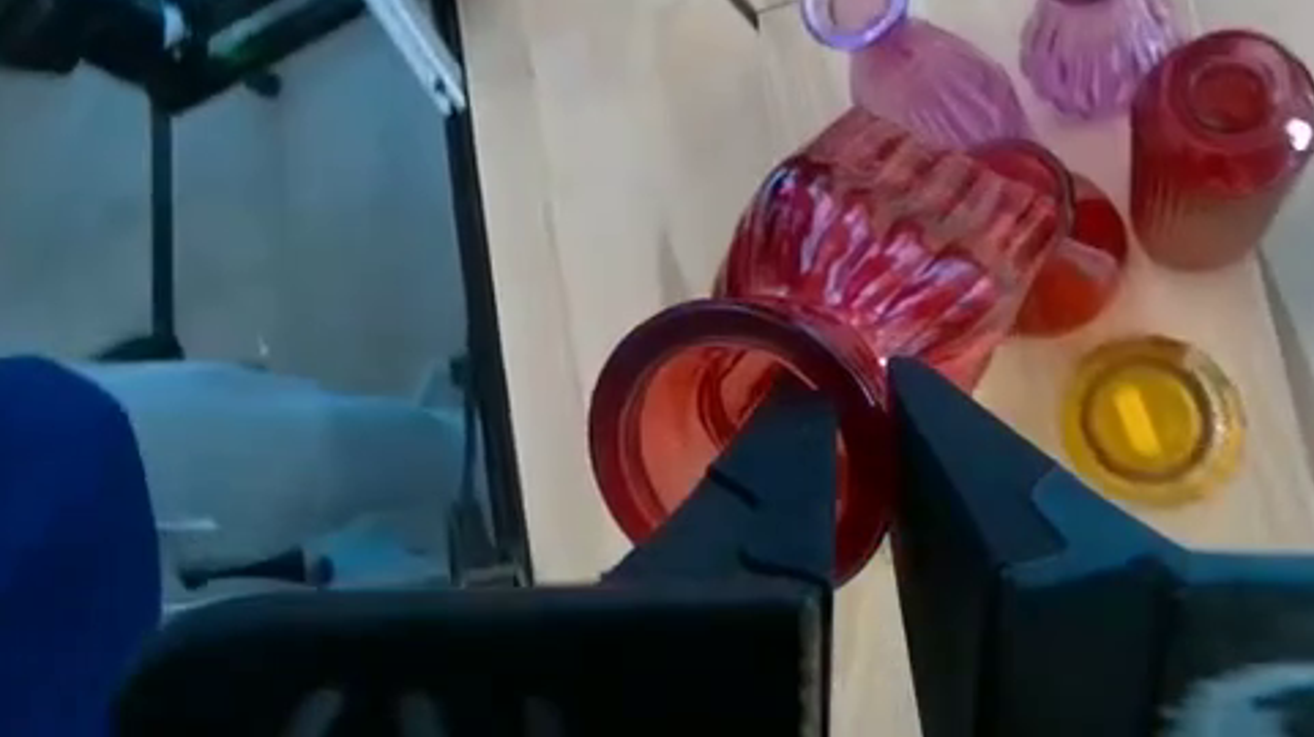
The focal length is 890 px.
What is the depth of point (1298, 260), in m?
0.379
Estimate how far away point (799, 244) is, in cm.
12.1
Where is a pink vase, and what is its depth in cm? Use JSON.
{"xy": [1096, 39], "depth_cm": 30.6}
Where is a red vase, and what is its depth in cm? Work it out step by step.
Position in the image: (1230, 107)
Edges: (1136, 101), (1285, 194)
Apparent size = sqrt((1285 - 1136)**2 + (194 - 101)**2) = 176 px
True size ~ 4.9 cm
Distance from the camera = focal length * true size / apparent size = 890 * 4.9 / 176 = 24.8 cm
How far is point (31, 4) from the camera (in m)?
0.568
